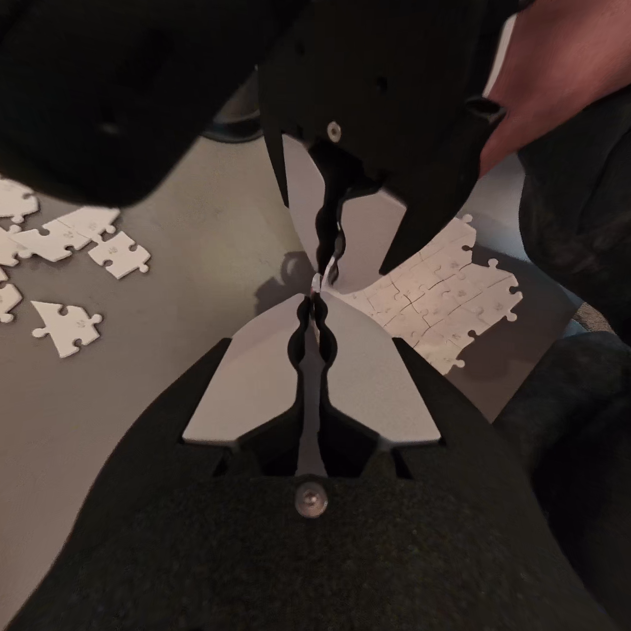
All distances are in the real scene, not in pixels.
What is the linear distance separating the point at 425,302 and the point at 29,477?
271mm

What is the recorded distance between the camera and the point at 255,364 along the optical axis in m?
0.084

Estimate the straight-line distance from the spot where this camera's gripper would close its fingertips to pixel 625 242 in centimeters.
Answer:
19.6

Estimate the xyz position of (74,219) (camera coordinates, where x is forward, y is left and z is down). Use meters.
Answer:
(0.184, 0.167, -0.067)

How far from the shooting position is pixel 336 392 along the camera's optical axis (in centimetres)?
7.5

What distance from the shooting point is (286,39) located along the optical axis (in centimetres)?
8.2

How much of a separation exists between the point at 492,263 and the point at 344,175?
140 mm

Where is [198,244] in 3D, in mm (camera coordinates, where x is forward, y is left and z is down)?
(202, 89, -54)

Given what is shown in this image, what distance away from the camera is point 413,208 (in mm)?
92

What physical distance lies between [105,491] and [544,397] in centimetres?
38.7

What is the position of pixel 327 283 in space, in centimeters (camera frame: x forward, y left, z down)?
(16.4, -0.8, -2.0)

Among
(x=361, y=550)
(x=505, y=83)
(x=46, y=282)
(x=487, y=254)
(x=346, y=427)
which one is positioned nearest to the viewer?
(x=361, y=550)

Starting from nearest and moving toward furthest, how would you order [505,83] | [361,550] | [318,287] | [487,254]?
[361,550], [505,83], [318,287], [487,254]

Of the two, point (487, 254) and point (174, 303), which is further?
point (487, 254)

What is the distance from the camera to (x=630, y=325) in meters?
0.221

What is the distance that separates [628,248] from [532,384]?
189 millimetres

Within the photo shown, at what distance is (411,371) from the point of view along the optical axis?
82 millimetres

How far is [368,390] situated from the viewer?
7.5 cm

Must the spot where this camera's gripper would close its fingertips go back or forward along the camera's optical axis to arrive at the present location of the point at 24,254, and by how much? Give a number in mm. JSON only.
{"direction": "forward", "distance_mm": 23}

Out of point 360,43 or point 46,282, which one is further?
point 46,282

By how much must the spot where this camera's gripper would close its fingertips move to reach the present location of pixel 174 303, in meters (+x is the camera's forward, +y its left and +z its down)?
(0.045, 0.099, 0.001)

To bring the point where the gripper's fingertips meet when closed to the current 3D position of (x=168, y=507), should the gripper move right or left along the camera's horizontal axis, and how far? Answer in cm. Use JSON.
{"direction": "left", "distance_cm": 2.5}

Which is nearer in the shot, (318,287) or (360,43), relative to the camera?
(360,43)

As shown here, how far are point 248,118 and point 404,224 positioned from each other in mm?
201

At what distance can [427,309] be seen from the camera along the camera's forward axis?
200 millimetres

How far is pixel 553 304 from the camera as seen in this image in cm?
26.3

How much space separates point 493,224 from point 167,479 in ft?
1.076
